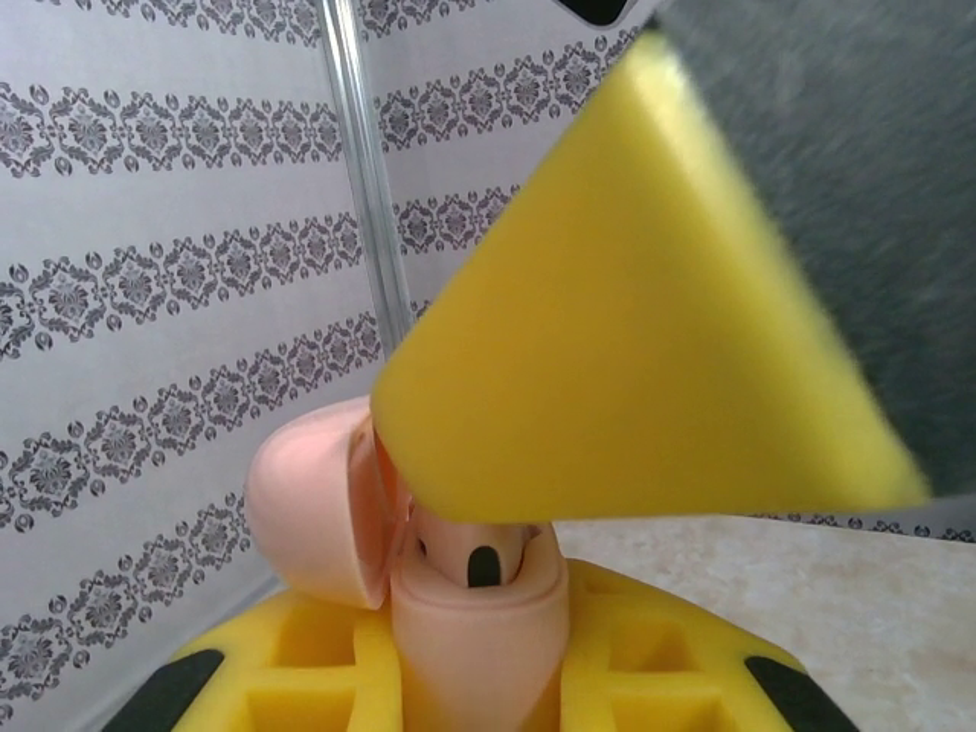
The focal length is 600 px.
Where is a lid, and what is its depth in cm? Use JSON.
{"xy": [313, 505], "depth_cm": 6.2}
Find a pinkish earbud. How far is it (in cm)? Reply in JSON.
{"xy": [485, 560], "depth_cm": 6.4}
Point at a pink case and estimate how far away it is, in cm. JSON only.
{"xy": [465, 648], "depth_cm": 5.9}
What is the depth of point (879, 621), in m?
0.47
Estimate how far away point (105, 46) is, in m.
0.53
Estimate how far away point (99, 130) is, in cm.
52.1
